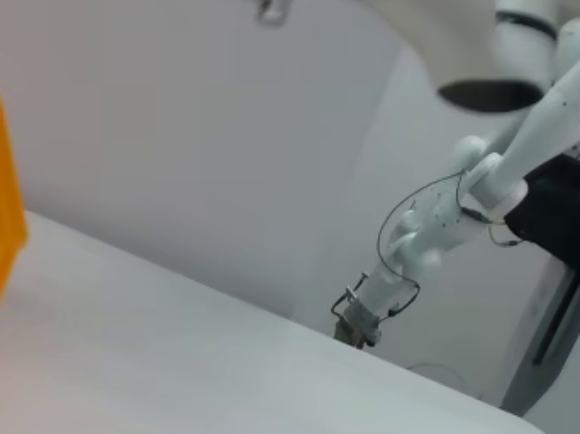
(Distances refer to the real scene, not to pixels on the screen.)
Please determine how far apart the point at [95, 55] and the point at [424, 399] are. -> 0.350 metres.
Not the pixel distance, the real one: how far is the point at [216, 351] from the point at [563, 344]? -> 1.501 metres.
Distance from camera to the point at [95, 55]: does it exceed 1 metre? Return a boolean. -> False
Next, the distance between the point at [577, 399] and the point at [272, 261]. -> 1.368 metres.
Are the camera and the point at [458, 343] separated by more than 3.7 metres? Return a boolean. -> False
